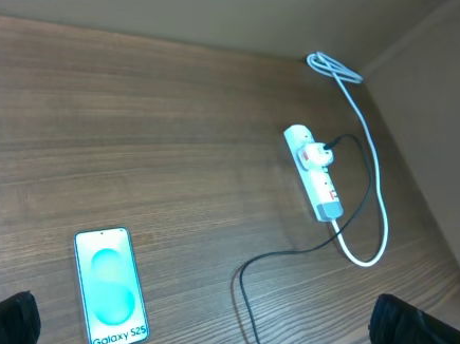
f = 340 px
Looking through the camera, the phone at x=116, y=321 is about 16.2 inches away.
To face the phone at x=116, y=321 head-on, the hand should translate 4.4 inches to the left and 9.9 inches down.
